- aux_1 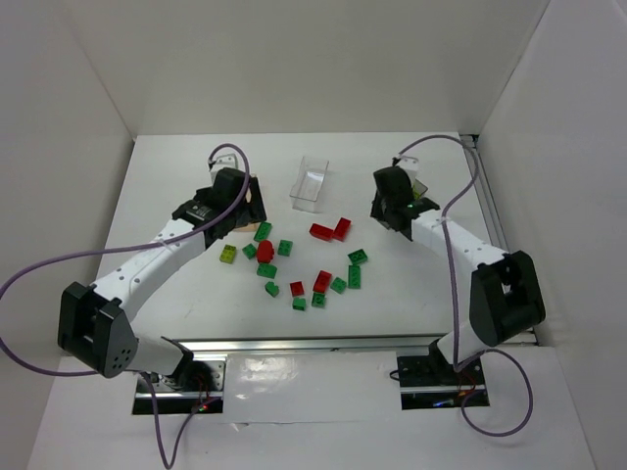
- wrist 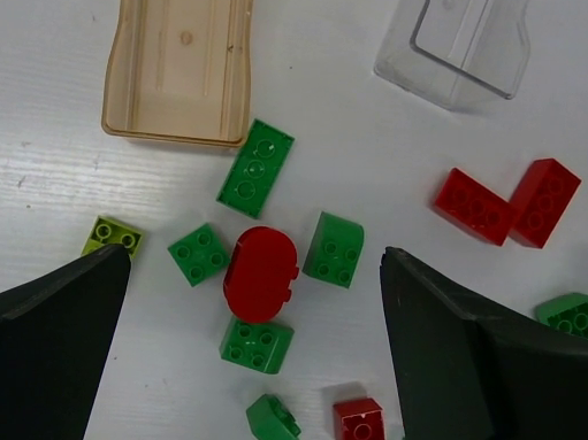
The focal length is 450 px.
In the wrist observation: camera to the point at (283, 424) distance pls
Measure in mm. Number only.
306
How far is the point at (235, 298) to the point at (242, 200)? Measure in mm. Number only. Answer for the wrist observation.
67
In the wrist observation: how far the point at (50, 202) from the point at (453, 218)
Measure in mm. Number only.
286
